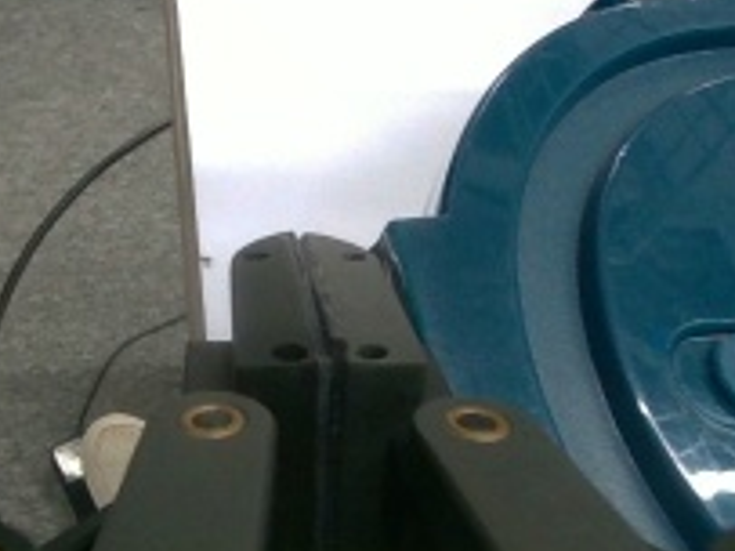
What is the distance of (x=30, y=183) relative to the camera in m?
0.99

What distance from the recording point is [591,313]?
0.339ft

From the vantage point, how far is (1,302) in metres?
0.88

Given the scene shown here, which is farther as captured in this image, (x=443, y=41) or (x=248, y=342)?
(x=443, y=41)

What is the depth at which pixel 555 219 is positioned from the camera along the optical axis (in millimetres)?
111

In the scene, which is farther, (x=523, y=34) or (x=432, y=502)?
(x=523, y=34)

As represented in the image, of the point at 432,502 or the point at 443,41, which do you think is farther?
the point at 443,41

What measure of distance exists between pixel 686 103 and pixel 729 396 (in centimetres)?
5.2

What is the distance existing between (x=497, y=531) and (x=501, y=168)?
6.1 centimetres

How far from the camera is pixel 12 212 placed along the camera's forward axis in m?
0.96

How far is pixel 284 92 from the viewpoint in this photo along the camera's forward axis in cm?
19.8

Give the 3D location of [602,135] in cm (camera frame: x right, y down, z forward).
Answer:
(3.4, -2.1, 12.5)

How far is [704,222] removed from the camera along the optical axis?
114mm

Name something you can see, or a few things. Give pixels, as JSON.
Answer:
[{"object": "thin black cable", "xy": [1, 302]}]

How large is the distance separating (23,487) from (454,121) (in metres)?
0.73

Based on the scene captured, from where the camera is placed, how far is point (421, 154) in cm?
19.9

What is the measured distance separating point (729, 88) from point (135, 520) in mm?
117

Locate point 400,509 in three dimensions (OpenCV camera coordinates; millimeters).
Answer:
(3, 24, 82)
